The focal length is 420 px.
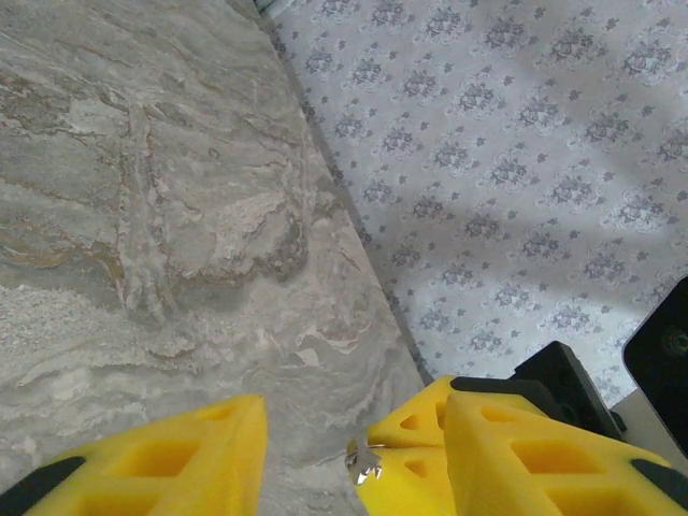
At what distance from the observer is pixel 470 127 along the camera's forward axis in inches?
24.11

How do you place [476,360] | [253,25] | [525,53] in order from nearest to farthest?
1. [525,53]
2. [253,25]
3. [476,360]

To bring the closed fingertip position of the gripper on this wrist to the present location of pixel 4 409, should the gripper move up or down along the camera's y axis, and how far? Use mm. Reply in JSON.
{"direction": "down", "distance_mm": 45}

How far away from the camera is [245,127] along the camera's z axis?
0.50 metres

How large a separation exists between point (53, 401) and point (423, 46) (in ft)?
2.00

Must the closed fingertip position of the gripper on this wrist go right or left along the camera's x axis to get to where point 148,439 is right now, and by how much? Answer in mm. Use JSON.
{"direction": "left", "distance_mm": 35}

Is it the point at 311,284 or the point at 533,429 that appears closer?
the point at 533,429

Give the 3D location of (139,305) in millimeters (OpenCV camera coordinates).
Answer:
(-154, 35, 307)

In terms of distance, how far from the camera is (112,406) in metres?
0.27

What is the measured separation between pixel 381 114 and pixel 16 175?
1.659ft

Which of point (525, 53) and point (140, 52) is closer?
point (140, 52)

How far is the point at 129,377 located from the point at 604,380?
62.5 centimetres

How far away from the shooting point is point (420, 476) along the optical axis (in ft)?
0.38

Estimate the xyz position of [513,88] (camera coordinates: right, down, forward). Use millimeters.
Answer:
(226, -234, 577)

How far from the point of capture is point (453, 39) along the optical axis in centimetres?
59.4

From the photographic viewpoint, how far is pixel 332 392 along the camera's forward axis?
45.9 centimetres

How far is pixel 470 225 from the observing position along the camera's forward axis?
0.64 meters

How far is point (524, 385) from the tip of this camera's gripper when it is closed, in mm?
81

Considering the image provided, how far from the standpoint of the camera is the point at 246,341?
0.38m

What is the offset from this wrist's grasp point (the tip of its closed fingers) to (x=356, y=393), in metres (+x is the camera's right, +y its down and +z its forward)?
(0.007, 0.124, 0.402)

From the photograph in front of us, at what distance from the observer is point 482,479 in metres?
0.07

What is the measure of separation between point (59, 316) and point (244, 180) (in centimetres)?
24.5

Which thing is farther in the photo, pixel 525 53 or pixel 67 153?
pixel 525 53

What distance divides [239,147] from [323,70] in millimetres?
290

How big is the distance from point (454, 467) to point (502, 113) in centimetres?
59.5

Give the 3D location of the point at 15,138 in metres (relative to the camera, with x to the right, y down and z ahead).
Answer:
(-0.220, -0.080, 0.275)

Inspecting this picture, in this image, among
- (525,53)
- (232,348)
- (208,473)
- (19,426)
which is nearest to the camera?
(208,473)
